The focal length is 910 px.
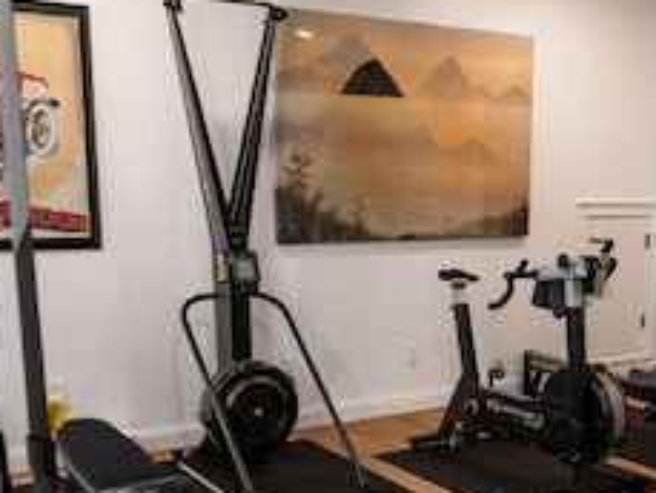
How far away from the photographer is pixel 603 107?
587 cm

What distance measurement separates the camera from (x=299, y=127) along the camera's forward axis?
488 cm

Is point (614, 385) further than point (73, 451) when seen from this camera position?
Yes

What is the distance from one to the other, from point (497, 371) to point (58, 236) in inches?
88.5

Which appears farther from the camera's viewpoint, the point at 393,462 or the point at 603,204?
the point at 603,204

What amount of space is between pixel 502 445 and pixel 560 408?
888mm

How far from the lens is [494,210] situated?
18.0ft

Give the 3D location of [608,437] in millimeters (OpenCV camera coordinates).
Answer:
(1190, 805, 3665)

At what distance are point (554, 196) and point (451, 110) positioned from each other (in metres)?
0.96

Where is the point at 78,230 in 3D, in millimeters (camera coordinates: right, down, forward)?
(-1148, -56, 4413)

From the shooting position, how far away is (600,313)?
231 inches

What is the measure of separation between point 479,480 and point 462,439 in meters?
0.51

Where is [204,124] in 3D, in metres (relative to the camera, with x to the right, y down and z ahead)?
(-0.57, -0.56, 4.48)

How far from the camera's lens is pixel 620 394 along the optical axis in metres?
3.71

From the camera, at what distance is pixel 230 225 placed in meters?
4.40

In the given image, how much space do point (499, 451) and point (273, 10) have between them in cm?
243

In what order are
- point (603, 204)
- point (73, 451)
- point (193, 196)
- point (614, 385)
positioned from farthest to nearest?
point (603, 204)
point (193, 196)
point (614, 385)
point (73, 451)

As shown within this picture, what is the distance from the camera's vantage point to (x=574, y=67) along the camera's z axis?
5.74m

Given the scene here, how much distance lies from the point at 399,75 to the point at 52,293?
2.18m

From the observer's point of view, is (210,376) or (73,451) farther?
(210,376)

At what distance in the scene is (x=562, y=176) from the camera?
576 cm

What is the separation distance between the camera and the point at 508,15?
5499 mm

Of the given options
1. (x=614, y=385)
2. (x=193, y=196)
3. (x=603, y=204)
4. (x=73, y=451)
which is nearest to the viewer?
(x=73, y=451)
